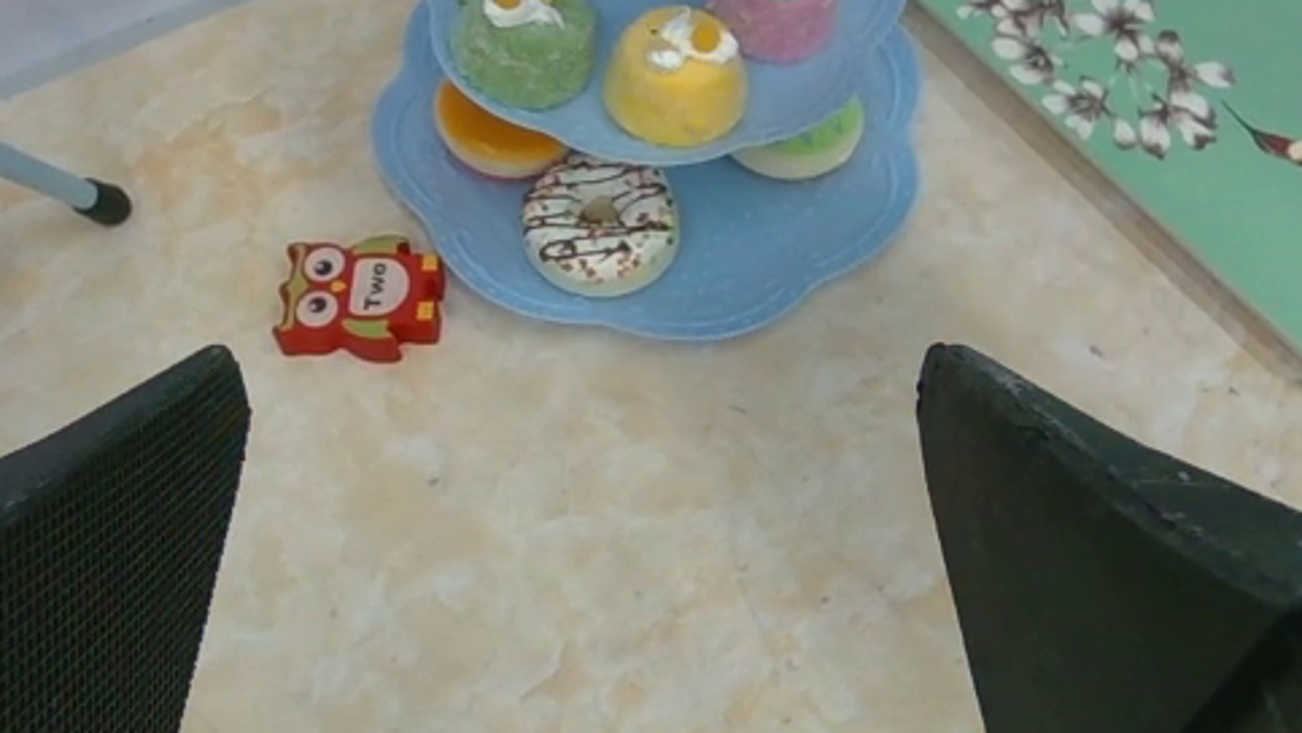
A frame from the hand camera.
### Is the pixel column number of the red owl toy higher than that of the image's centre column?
No.

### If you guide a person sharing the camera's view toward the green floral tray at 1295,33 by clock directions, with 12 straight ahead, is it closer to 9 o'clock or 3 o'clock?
3 o'clock.

